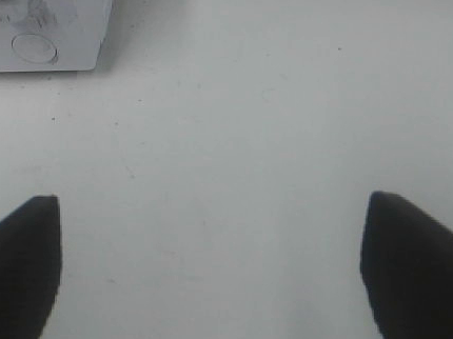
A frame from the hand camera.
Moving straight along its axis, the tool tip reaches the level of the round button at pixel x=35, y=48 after 33.0 centimeters.
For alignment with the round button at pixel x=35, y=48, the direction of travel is left.
